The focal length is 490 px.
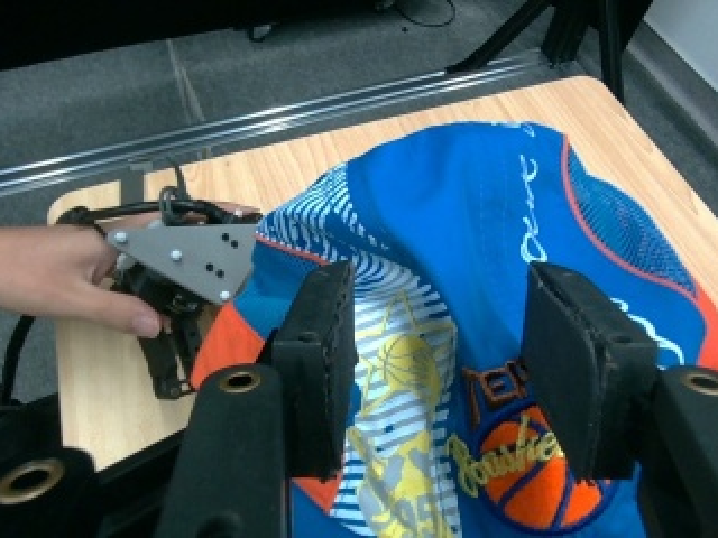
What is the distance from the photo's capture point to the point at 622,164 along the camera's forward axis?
19.21 inches

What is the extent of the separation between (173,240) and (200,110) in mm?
1241

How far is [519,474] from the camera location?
0.107m

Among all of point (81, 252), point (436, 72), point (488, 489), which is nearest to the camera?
point (488, 489)

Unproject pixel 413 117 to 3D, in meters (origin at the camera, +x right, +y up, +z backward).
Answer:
(0.060, 0.162, -0.519)

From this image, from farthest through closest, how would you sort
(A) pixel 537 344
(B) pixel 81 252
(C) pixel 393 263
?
1. (B) pixel 81 252
2. (C) pixel 393 263
3. (A) pixel 537 344

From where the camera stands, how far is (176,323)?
0.328m

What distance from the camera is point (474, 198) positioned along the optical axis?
5.57 inches

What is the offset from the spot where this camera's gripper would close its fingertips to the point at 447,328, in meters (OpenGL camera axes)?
(0.005, -0.009, -0.016)

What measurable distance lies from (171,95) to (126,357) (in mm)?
1224

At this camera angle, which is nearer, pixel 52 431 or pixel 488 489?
pixel 488 489

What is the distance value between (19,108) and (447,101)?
1.179 m

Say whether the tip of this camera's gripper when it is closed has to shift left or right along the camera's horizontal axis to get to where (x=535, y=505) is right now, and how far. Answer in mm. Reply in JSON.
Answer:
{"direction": "right", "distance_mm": 22}

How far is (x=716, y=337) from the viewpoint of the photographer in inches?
5.21

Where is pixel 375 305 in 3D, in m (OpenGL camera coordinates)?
(0.005, -0.011, -0.142)

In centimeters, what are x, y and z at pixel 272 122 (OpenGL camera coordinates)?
(-23.4, 40.5, -136.5)

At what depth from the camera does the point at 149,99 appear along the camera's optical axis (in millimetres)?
1410

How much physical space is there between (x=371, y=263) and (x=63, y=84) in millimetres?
1623

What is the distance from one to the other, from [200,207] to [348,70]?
4.276 feet

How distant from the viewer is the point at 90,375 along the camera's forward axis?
382 millimetres

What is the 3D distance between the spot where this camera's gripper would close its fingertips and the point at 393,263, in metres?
0.032

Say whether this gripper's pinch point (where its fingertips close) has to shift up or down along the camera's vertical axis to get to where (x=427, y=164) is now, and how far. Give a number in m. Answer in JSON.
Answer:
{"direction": "up", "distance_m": 0.038}

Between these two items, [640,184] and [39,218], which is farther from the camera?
[39,218]

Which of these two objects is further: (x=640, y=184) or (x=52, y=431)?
(x=640, y=184)

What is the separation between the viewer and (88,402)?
372mm

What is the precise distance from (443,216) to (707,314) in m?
0.083

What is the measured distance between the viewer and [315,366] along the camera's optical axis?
72 mm
